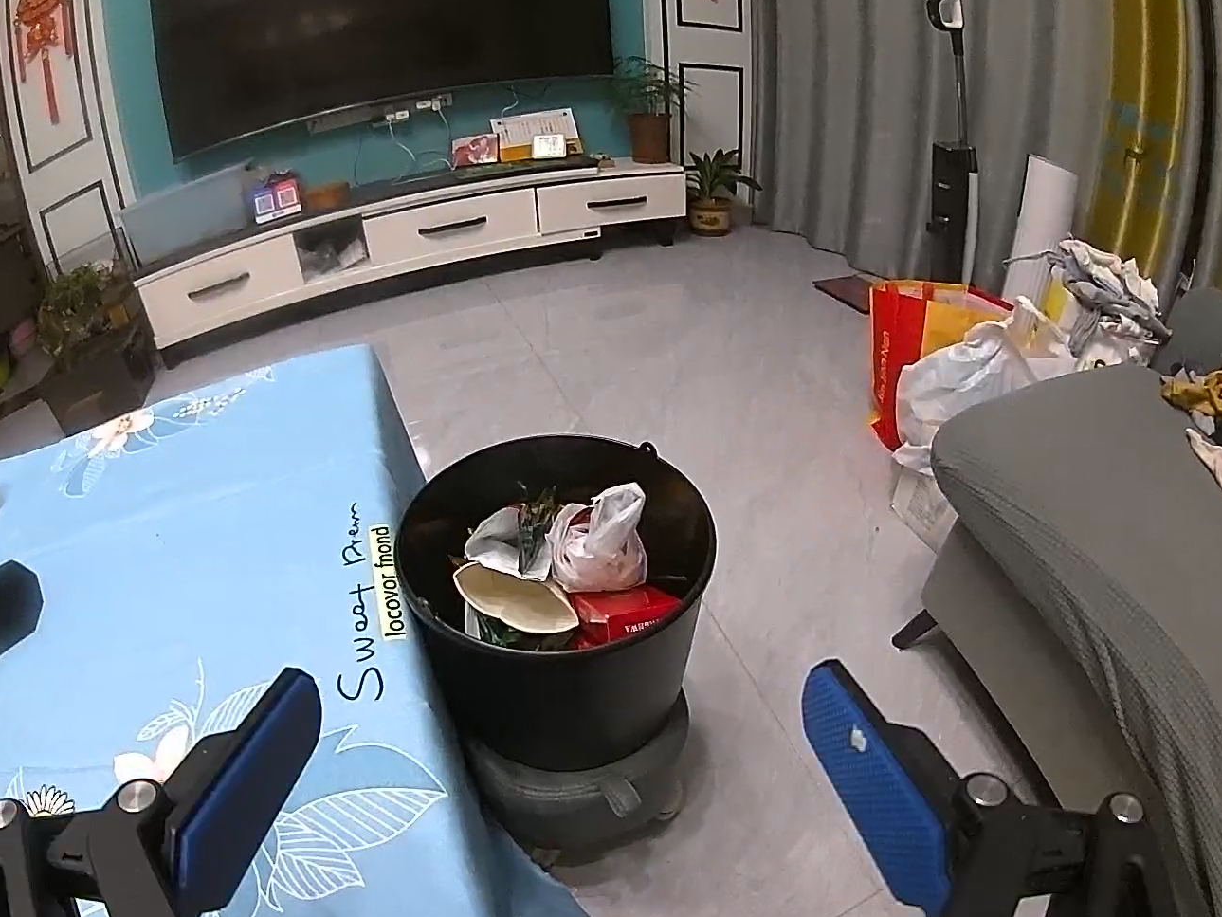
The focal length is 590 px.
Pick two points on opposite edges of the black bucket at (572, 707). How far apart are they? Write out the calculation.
Physical size ~ 27.2 cm
Edge pixels: (516, 440), (630, 754)
Size in pixels = sqrt((630 - 516)**2 + (754 - 440)**2) = 334 px
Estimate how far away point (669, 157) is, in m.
2.063
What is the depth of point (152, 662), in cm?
33.3
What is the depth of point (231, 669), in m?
0.331
